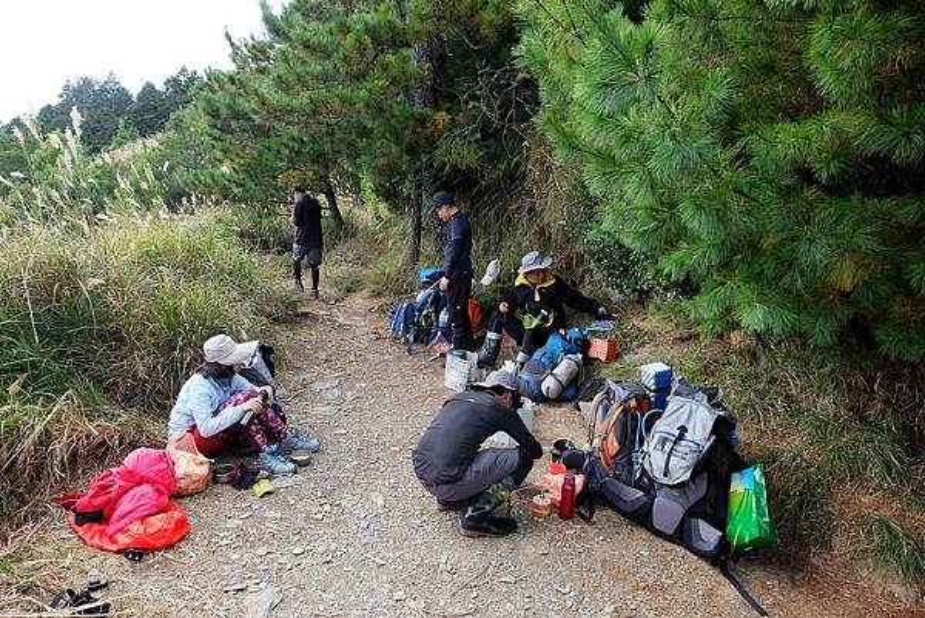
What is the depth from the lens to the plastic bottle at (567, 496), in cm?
388.5
